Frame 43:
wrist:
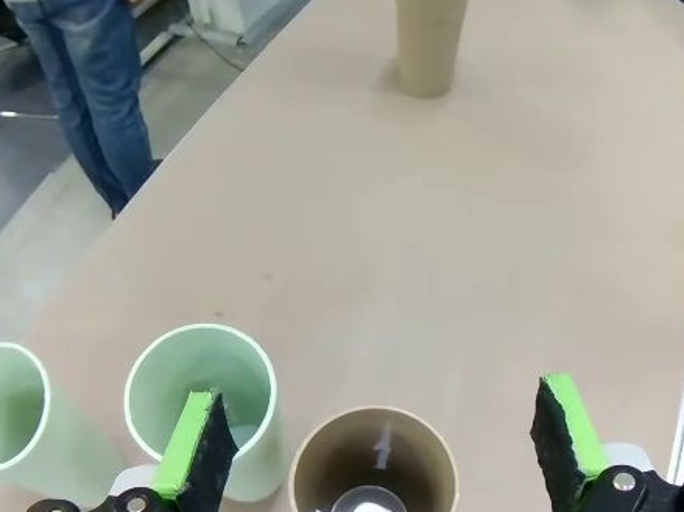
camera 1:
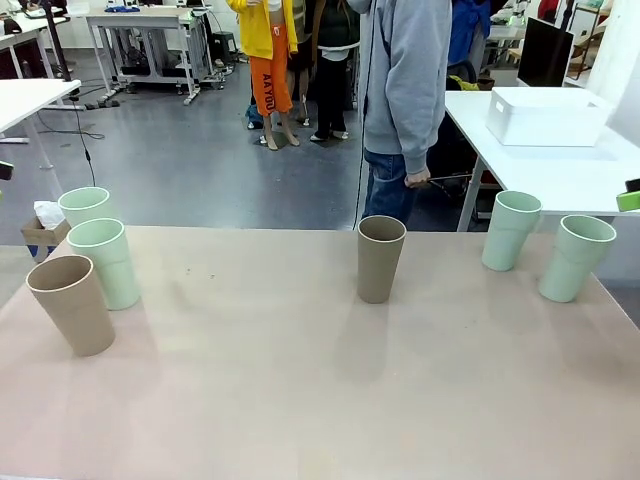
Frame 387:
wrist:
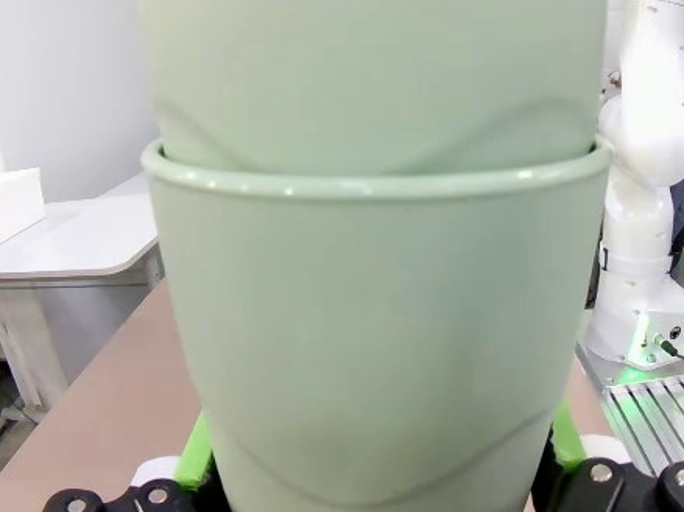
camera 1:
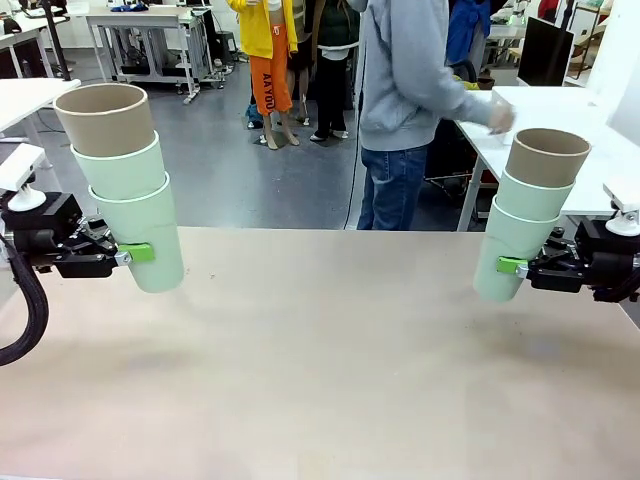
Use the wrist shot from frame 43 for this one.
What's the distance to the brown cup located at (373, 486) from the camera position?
~41 centimetres
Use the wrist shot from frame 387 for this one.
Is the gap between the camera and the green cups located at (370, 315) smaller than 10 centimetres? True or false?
True
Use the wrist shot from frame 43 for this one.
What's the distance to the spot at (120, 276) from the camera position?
~54 centimetres
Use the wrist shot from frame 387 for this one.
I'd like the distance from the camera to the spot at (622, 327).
~78 centimetres
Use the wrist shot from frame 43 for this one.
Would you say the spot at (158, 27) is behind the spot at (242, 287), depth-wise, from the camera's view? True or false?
True
